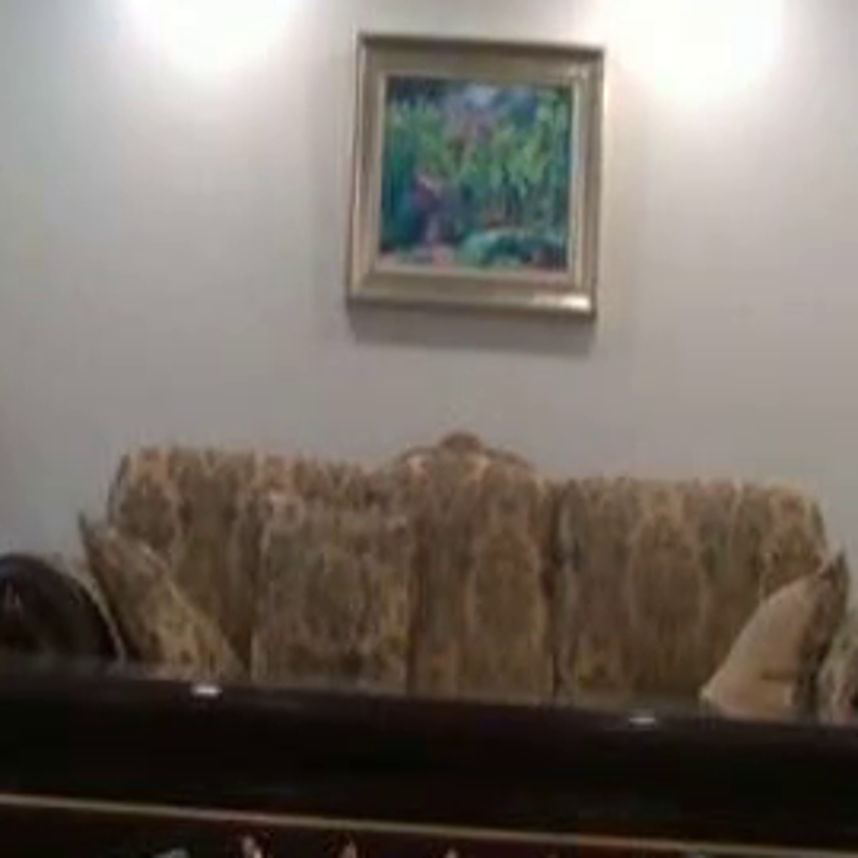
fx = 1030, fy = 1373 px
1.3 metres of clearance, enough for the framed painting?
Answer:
Yes.
